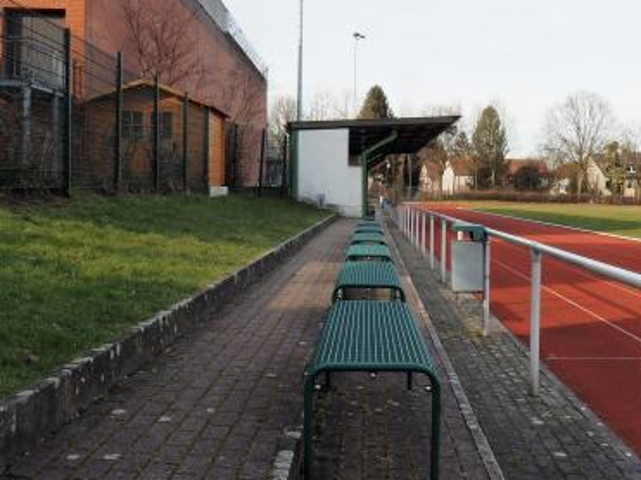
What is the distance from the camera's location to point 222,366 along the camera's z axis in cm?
548

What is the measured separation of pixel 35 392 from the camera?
12.5ft

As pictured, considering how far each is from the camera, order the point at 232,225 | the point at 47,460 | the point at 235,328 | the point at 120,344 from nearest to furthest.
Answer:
the point at 47,460 → the point at 120,344 → the point at 235,328 → the point at 232,225

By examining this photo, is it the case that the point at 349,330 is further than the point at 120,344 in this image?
No

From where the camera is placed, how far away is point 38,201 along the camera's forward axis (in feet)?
35.6

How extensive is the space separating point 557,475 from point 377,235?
768cm

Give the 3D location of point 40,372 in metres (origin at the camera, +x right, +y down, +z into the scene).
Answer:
(-1.51, 0.72, 4.19)

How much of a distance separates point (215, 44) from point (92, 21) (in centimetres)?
1961

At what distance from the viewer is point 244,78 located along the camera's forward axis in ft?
169

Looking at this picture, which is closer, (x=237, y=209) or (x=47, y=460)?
(x=47, y=460)

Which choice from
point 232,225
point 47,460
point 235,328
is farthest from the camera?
point 232,225

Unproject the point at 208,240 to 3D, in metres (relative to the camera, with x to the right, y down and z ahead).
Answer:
(-1.85, 0.01, 12.49)

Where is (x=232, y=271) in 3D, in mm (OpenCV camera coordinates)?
(-1096, 399, 9431)

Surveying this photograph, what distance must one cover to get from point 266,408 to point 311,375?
1227 mm

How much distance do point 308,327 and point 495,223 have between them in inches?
1134

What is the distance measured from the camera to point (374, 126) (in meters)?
29.1

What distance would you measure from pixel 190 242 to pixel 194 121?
10.4 m

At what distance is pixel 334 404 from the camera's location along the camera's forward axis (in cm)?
479

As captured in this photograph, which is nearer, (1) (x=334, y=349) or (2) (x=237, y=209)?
(1) (x=334, y=349)

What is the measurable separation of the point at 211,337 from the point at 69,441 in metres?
2.75

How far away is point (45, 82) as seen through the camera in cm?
1332

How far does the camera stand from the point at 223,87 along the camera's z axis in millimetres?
45289

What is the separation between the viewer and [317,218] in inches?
1031
